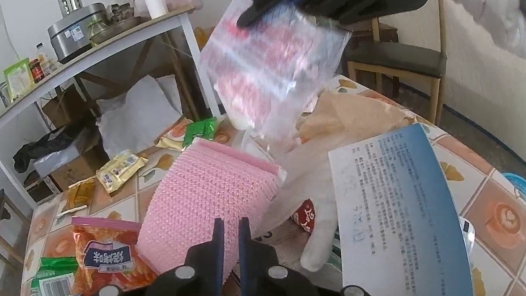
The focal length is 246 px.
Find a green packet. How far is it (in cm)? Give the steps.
Location: (200, 129)
Edges: (184, 136), (218, 127)
Apparent size = sqrt((218 - 184)^2 + (136 - 127)^2) = 35 px
True size: about 5.7 cm
Depth = focal length * true size / apparent size = 246 * 5.7 / 35 = 40.1 cm
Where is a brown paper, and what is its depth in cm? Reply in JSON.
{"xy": [354, 111], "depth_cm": 14.9}
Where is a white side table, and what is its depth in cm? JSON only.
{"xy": [78, 68], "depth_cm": 69.8}
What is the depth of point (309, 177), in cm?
19.7
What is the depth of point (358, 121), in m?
0.15
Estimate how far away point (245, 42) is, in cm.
15.3
